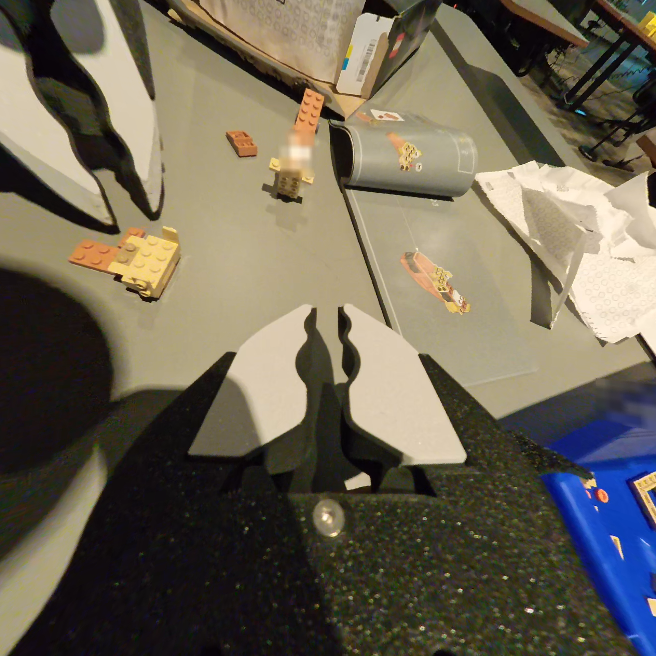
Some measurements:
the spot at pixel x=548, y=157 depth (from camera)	43.4 centimetres
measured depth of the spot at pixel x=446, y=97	40.5 centimetres
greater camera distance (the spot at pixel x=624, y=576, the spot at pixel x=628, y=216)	the spot at pixel x=628, y=216
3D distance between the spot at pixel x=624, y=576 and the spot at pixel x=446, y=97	53.1 centimetres
